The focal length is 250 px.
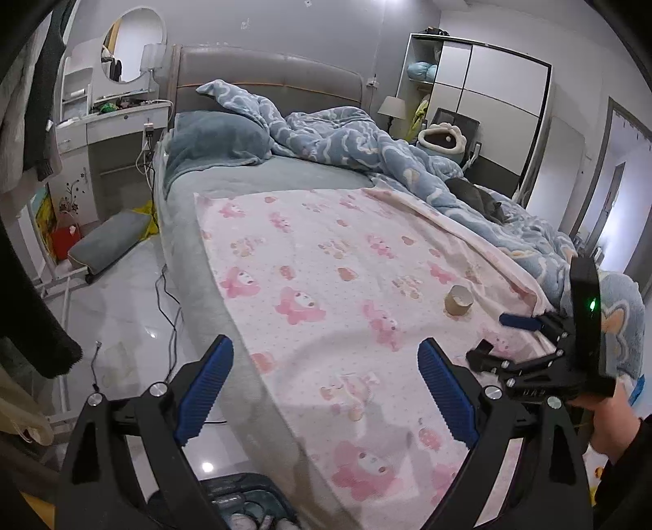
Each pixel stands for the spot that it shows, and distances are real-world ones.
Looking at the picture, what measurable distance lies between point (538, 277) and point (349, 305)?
0.38m

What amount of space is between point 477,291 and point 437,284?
8.0 cm

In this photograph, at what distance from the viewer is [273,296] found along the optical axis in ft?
1.03

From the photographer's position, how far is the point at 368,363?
0.25 m

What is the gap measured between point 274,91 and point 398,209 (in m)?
1.33

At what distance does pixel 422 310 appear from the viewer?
13.09 inches

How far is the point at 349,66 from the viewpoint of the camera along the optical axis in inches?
63.00

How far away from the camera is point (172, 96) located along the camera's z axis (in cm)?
94.9

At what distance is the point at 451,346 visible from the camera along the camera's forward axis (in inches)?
11.18

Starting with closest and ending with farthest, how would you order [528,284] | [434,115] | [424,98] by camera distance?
[528,284] → [434,115] → [424,98]

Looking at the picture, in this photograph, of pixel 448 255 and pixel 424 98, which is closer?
pixel 448 255

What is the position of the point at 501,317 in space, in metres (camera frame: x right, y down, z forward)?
(0.221, 0.059, 0.251)

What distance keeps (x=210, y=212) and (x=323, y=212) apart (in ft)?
0.78

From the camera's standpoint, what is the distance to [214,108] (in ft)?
3.30

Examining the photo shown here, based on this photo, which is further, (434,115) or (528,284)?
(434,115)

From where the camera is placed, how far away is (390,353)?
26.5 centimetres

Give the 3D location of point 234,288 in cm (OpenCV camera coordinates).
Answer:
(-11.9, 2.5, 31.8)

